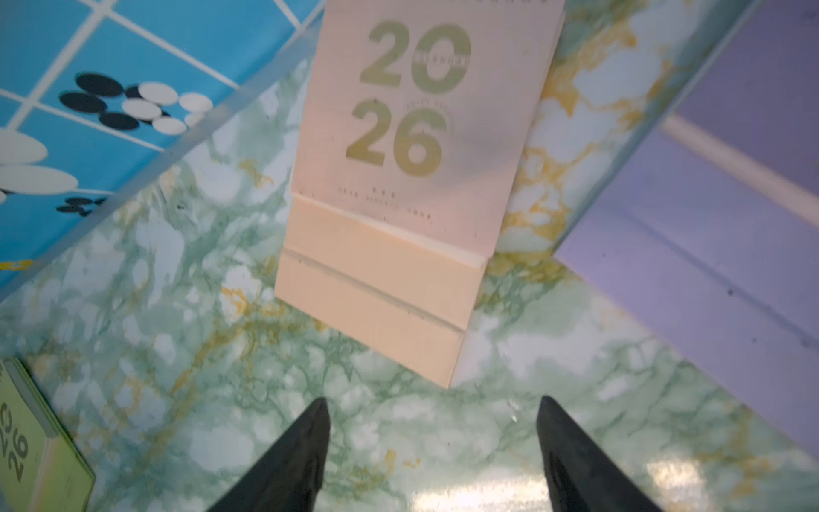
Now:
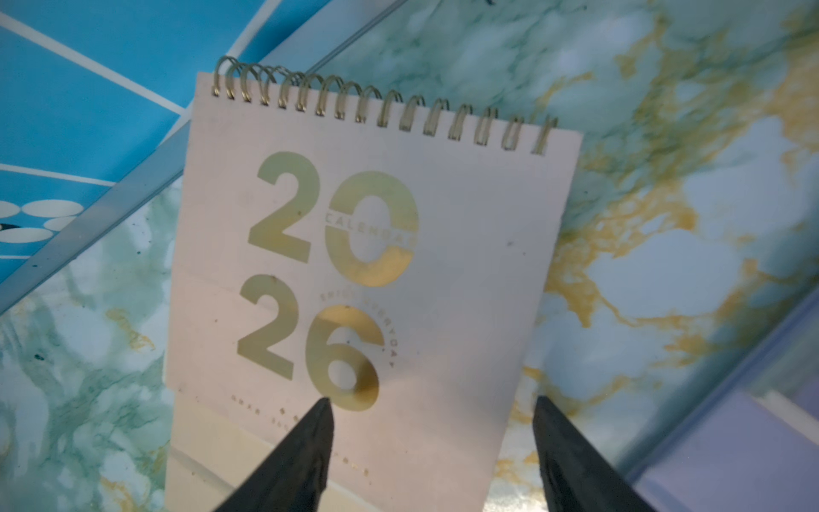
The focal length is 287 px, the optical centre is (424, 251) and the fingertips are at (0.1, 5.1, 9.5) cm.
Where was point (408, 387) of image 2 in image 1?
[460, 151]
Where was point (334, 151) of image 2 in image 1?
[420, 15]
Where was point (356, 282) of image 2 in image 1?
[430, 92]
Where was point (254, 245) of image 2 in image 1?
[363, 82]
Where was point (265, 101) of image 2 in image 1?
out of view
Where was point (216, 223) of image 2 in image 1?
[338, 72]
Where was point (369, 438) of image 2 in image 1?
[432, 192]
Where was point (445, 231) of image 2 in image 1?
[486, 54]
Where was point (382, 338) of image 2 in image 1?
[445, 124]
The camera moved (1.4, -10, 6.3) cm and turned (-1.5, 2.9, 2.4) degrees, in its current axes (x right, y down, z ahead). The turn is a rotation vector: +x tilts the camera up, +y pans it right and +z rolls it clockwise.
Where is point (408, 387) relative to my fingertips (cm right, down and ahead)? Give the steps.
Same point in image 1: (460, 151)
Lens distortion: small, but non-square pixels can throw off triangulation
Depth ≈ 10.2 cm
Right of the camera ≈ -0.6 cm
Down from the camera ≈ 4.5 cm
Offset = (right, down, depth) - fingertips = (-0.6, 4.5, 10.2) - (0.1, 5.1, 9.5) = (-0.7, -0.6, 0.7) cm
Between the fingers? maybe
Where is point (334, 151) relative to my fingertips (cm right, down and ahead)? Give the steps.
Same point in image 1: (420, 15)
Lens distortion: small, but non-square pixels can throw off triangulation
Depth ≈ 10.2 cm
Right of the camera ≈ -3.3 cm
Down from the camera ≈ -3.3 cm
Offset = (right, down, depth) - fingertips = (-3.3, -3.3, 10.2) - (0.1, 5.1, 9.5) = (-3.4, -8.4, 0.7) cm
Between the fingers? no
